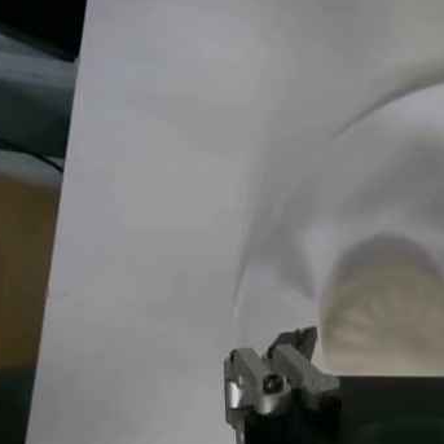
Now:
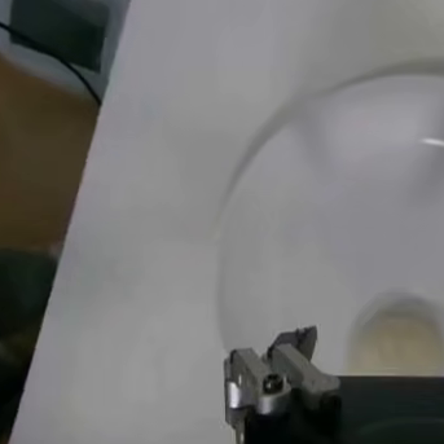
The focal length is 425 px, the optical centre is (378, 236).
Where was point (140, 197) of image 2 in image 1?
[129, 304]
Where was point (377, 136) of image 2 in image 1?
[418, 170]
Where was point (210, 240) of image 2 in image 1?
[227, 343]
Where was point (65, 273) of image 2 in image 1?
[44, 423]
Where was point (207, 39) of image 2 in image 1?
[184, 91]
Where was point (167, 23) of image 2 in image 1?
[132, 82]
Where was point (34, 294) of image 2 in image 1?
hidden
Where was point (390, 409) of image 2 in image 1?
on the gripper
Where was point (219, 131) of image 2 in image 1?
[216, 201]
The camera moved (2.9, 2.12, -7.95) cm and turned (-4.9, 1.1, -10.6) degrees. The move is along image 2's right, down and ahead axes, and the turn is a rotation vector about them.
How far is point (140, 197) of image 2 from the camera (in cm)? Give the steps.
Same point in image 1: (129, 304)
Lens distortion: small
With the camera's turn undone = (129, 304) rotated by (4.9, -1.1, 10.6) degrees = (114, 220)
Parallax in x = 114 - 140 = -26 px
Pixels from centre = 114 - 378 = -264 px
Depth = (focal length × move right - pixels from centre × move ahead) / parallax = (425 × 2.9 - (-264) × (-7.95)) / (-26) = (1232.5 - 2098.8) / (-26) = -866.3 / (-26) = 33.3 cm
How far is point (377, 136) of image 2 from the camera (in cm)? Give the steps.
Same point in image 1: (418, 170)
Lens distortion: small
With the camera's turn undone = (418, 170) rotated by (4.9, -1.1, 10.6) degrees = (425, 140)
Parallax in x = 425 - 377 = 48 px
Pixels from centre = 425 - 378 = 47 px
Depth = (focal length × move right - pixels from centre × move ahead) / parallax = (425 × 2.9 - 47 × (-7.95)) / 48 = (1232.5 - (-373.65)) / 48 = 1606.15 / 48 = 33.5 cm
